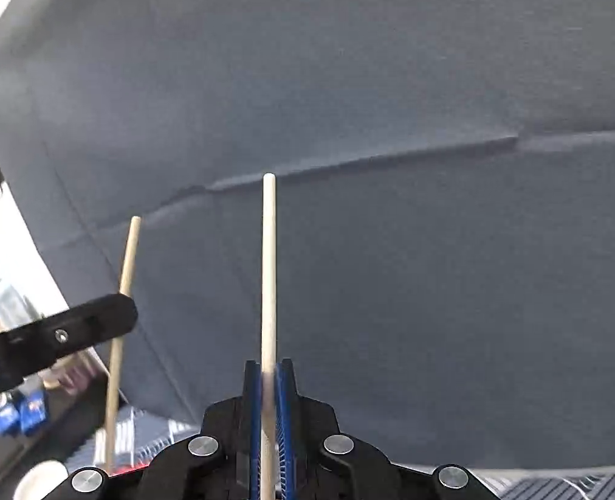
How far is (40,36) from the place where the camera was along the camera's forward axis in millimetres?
266

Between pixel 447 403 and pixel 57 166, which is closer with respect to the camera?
pixel 447 403

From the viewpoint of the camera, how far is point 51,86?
290 millimetres

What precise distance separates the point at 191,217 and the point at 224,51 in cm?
13.4

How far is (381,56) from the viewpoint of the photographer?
0.606 ft

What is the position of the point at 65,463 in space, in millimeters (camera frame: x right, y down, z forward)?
(-382, 343, 438)

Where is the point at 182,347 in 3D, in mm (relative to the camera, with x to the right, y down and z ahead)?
(-138, 107, 390)

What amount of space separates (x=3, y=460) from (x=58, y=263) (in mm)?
339

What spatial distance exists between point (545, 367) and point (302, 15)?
0.282 m

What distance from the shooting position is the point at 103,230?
35.1 centimetres

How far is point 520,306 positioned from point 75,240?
0.454 metres

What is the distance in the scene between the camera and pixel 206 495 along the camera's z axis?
2.45 inches

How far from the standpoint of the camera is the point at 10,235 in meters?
0.485

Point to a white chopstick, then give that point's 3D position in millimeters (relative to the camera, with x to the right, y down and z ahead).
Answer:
[268,271], at (-15, 8, 143)

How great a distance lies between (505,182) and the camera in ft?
0.613

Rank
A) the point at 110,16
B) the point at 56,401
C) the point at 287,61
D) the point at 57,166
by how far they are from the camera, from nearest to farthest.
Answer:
the point at 287,61
the point at 110,16
the point at 57,166
the point at 56,401

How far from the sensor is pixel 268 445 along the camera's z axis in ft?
0.375

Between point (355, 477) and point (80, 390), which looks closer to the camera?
point (355, 477)
